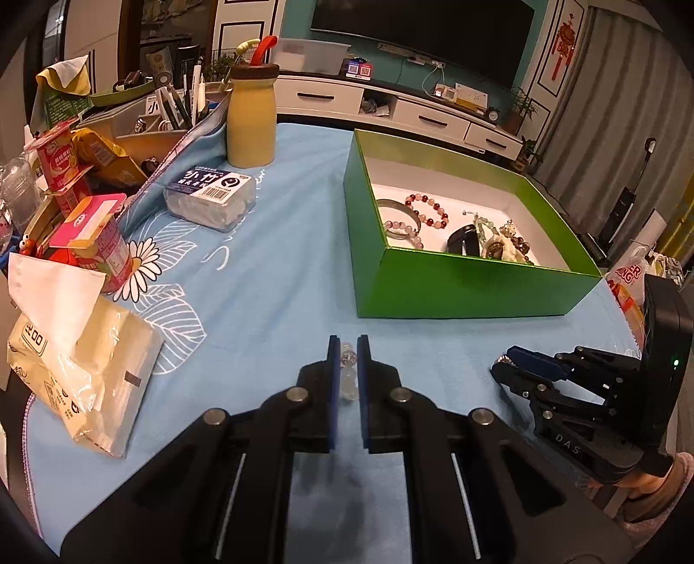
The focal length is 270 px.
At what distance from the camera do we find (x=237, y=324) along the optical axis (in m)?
0.18

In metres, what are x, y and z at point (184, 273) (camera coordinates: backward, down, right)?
(-0.192, -0.002, -0.134)

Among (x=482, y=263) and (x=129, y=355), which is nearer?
(x=129, y=355)

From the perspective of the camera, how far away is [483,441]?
51 mm

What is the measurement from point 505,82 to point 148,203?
8.342ft

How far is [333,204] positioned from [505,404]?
10.24 inches

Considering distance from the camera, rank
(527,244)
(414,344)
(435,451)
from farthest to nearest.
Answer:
(527,244), (414,344), (435,451)

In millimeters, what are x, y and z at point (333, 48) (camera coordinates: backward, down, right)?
(-1198, -1392, -84)

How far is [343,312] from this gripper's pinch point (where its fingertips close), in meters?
0.07

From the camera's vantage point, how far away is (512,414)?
0.16 meters

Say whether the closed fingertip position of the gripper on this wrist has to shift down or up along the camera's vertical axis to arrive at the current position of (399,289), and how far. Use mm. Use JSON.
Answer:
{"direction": "up", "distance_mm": 25}

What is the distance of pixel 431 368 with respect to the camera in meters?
0.18

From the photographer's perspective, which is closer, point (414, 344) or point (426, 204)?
point (414, 344)

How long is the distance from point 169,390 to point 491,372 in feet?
0.79

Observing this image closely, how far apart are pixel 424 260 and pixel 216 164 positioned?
0.970ft

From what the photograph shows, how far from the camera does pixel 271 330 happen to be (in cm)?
17.8

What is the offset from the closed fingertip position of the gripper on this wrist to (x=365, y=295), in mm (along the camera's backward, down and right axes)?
(-55, -21, 13)

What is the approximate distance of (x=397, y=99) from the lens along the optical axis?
1.50 metres

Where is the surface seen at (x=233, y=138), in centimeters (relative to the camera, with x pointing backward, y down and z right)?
(-28.9, -17.7, -14.7)

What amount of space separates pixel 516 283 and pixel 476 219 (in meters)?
0.18

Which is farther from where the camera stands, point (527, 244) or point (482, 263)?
point (527, 244)

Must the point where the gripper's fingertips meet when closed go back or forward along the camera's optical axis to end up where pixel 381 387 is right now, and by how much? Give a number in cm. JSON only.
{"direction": "back", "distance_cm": 5.1}

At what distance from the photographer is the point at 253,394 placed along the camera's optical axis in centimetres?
14.7

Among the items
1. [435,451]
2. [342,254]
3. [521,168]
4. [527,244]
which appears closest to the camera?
[435,451]

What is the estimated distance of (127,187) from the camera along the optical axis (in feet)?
0.80

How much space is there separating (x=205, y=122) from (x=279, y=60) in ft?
5.01

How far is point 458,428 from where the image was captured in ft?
0.21
